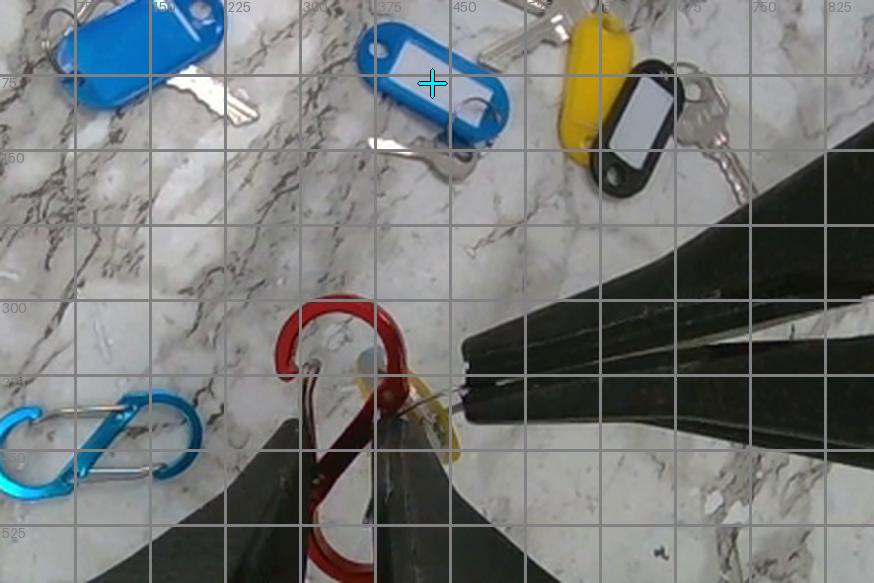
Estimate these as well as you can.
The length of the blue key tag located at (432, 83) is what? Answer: Maybe 4.8 centimetres.
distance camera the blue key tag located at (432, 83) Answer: Maybe 25.2 centimetres.
